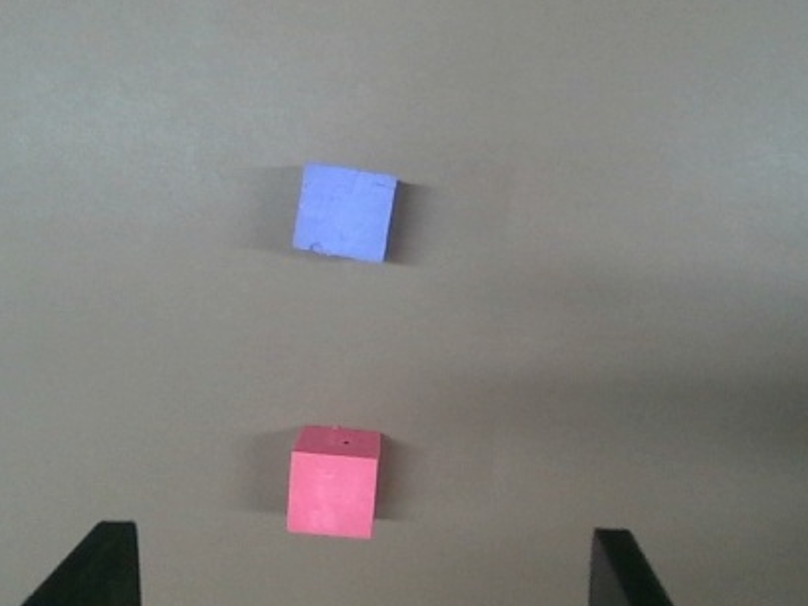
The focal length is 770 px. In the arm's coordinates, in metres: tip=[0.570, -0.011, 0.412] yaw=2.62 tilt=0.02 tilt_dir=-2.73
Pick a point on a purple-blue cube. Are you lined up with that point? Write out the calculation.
Purple-blue cube: pixel (343, 208)
Going straight down, the gripper lands at: (394, 325)
Gap right in the picture: about -0.031 m
Gap up in the picture: about 0.087 m
Picture right, in the arm's axes = (cos(yaw), sin(yaw)) = (cos(2.62), sin(2.62)) = (-0.867, 0.498)
Picture up, in the arm's axes = (-sin(yaw), cos(yaw)) = (-0.498, -0.867)
Move = gap right * picture right + gap up * picture up = -0.031 * (-0.867, 0.498) + 0.087 * (-0.498, -0.867) = (-0.016, -0.091) m
Target = tip + move = (0.570, -0.011) + (-0.016, -0.091) = (0.554, -0.102) m
Length of the move = sqrt((-0.016)^2 + (-0.091)^2) = 0.092 m
Lined up (within 0.02 m)? 0.092 >= 0.02, so no
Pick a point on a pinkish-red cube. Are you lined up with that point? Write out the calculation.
Pinkish-red cube: pixel (335, 460)
Going straight down, the gripper lands at: (394, 325)
Gap right in the picture: about -0.042 m
Gap up in the picture: about -0.086 m
Picture right, in the arm's axes = (cos(yaw), sin(yaw)) = (cos(2.62), sin(2.62)) = (-0.867, 0.498)
Picture up, in the arm's axes = (-sin(yaw), cos(yaw)) = (-0.498, -0.867)
Move = gap right * picture right + gap up * picture up = -0.042 * (-0.867, 0.498) + (-0.086) * (-0.498, -0.867) = (0.079, 0.054) m
Target = tip + move = (0.570, -0.011) + (0.079, 0.054) = (0.649, 0.043) m
Length of the move = sqrt(0.079^2 + 0.054^2) = 0.096 m
Lined up (within 0.02 m)? 0.096 >= 0.02, so no
